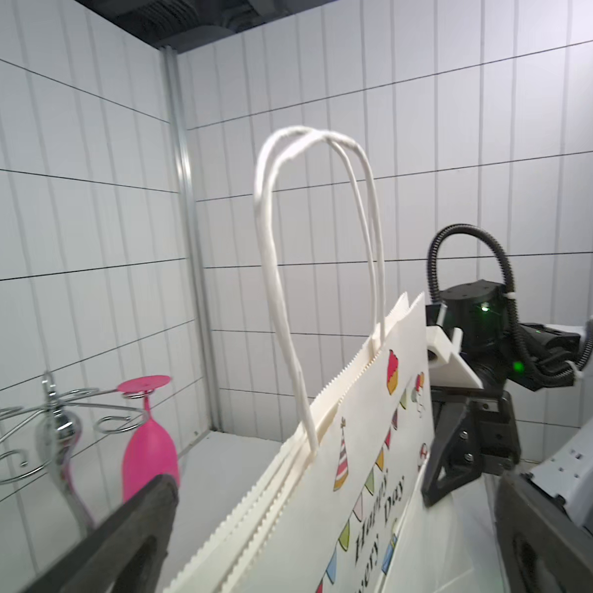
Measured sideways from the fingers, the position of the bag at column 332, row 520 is 0.4 centimeters to the right.
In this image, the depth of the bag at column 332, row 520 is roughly 13.8 centimeters.
